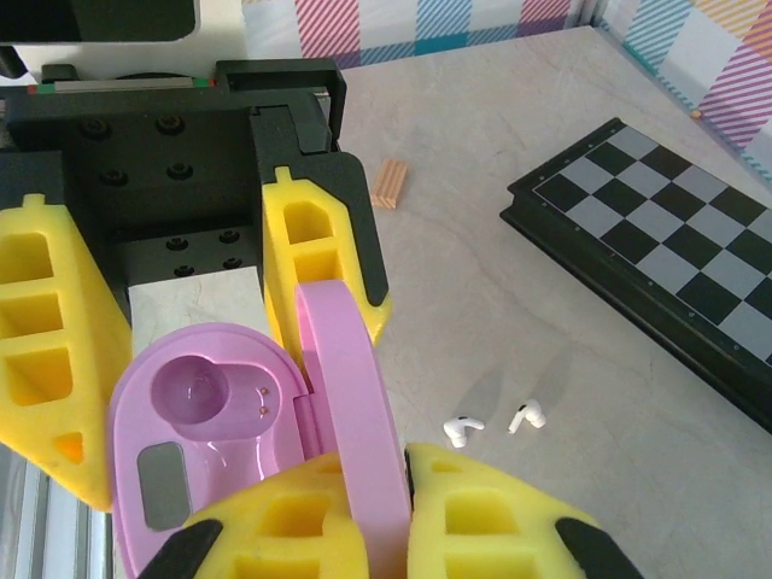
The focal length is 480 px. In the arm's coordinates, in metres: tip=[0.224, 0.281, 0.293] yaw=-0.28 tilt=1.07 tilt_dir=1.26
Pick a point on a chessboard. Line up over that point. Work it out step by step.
Chessboard: at (674, 252)
Spot straight below the gripper: (387, 469)
Offset right in the image ≈ 0.275 m
Offset up in the image ≈ 0.246 m
Image right, in the arm's axes = (cos(yaw), sin(yaw)) = (cos(-0.28), sin(-0.28)) = (0.961, -0.276)
Image up, in the arm's axes = (-sin(yaw), cos(yaw)) = (0.276, 0.961)
Move = offset right × image right + offset up × image up = 0.275 × (0.961, -0.276) + 0.246 × (0.276, 0.961) = (0.332, 0.161) m
Target = tip + move = (0.224, 0.281) + (0.332, 0.161) = (0.556, 0.442) m
Length of the move = √(0.332² + 0.161²) = 0.369 m
Lined up to begin with (within 0.02 m)? 0.369 ≥ 0.02, so no
